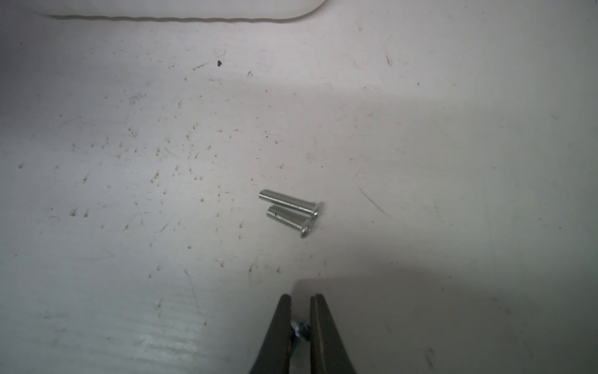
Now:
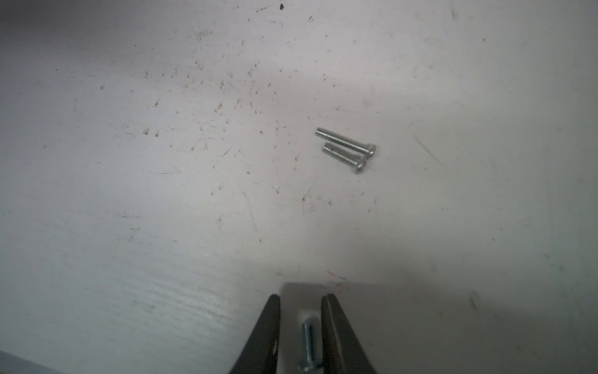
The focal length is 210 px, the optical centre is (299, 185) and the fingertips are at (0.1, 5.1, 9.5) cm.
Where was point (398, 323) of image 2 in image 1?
out of view
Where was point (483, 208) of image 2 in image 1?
[431, 257]
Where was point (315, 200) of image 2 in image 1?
[263, 269]
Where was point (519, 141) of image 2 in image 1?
[459, 183]
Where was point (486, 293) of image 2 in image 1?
[441, 349]
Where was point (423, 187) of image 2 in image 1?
[371, 241]
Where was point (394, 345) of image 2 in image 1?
out of view
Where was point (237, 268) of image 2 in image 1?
[180, 360]
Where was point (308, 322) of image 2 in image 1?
out of view
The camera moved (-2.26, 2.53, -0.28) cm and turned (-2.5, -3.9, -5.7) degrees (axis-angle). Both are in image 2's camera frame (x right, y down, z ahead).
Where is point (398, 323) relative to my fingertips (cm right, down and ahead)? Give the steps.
In image 1: out of view, so can't triangulate
Depth by eye ~ 9.5 cm
Right of the camera ~ 4.5 cm
Down from the camera ~ 5.9 cm
From the fingertips = (right, down, depth) - fingertips = (4.5, 5.9, 9.5) - (0.1, 5.1, 9.5) = (4.4, 0.8, 0.0) cm
Would closing now pinch that exact spot? maybe
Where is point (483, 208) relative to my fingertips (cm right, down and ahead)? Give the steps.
In image 1: (431, 257)
Lens distortion: small
Corrected for the turn = (431, 257) rotated by (2.5, 3.9, 5.7) degrees = (442, 264)
Shift in y = 264 - 208 = 56 px
Pixels from centre = 264 - 185 = 79 px
Depth = (focal length * move down - pixels from centre * move ahead) / shift = (210 * 2.53 - 79 * (-0.28)) / 56 = (531.3 - (-22.12)) / 56 = 553.42 / 56 = 9.9 cm
Right of the camera = (x - centre x) * depth / focal length = (483 - 299) * 9.9 / 210 = 8.7 cm
Down from the camera = (y - centre y) * depth / focal length = (208 - 185) * 9.9 / 210 = 1.1 cm
From the fingertips = (right, down, depth) - fingertips = (8.7, 1.1, 9.9) - (0.1, 5.1, 9.5) = (8.6, -4.0, 0.4) cm
Would closing now pinch that exact spot? no
